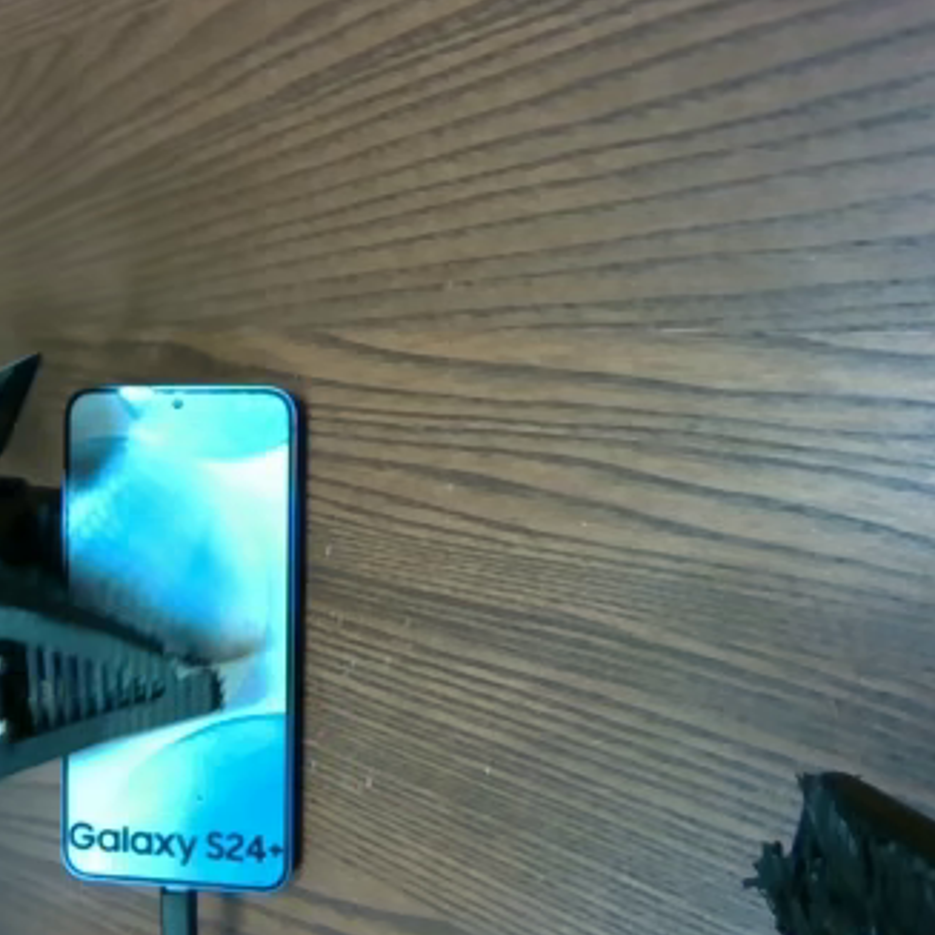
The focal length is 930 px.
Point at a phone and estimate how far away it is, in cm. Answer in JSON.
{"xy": [181, 461], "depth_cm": 29.0}
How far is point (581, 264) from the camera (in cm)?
23.3
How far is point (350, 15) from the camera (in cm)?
28.3
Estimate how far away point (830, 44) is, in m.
0.20
